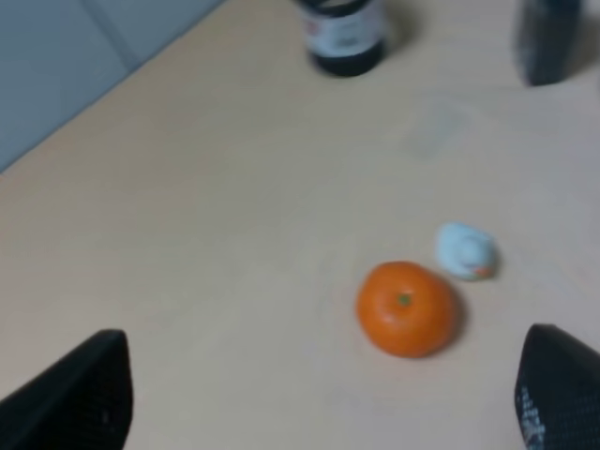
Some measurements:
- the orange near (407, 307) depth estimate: 43 cm
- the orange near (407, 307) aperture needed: 8 cm
